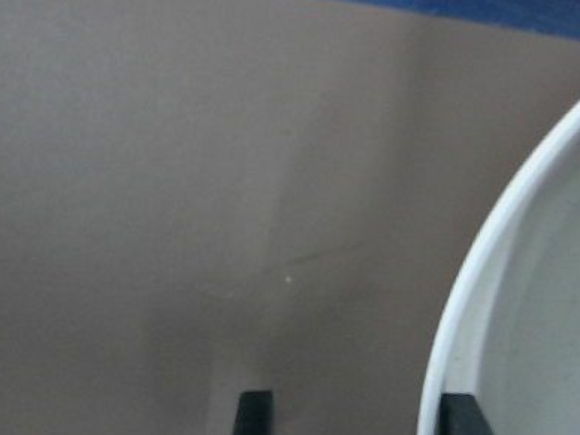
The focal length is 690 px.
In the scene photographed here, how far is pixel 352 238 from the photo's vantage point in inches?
6.14

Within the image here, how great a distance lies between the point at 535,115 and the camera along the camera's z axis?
0.153 m

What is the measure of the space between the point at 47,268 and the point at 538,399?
114mm

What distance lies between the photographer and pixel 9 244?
0.485 ft

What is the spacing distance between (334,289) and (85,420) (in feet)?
0.209

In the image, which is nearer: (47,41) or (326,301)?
(47,41)

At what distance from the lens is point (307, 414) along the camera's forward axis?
166mm

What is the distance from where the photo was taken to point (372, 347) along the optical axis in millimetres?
164

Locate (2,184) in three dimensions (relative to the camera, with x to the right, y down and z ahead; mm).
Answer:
(-60, -7, 144)

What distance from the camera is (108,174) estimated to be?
0.146 meters

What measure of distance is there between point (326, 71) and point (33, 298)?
0.080 m

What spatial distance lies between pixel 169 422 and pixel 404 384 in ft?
0.183

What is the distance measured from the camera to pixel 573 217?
0.493 feet

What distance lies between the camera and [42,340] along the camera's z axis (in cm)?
15.4

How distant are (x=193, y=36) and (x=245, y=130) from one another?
0.073 feet

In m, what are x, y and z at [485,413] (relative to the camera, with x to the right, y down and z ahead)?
(0.044, 0.044, 0.158)

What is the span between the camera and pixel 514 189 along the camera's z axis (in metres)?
0.155

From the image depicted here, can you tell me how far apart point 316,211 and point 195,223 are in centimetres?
2.7

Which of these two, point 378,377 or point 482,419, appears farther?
point 378,377

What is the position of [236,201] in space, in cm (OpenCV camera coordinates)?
(-1.2, -0.4, 15.1)
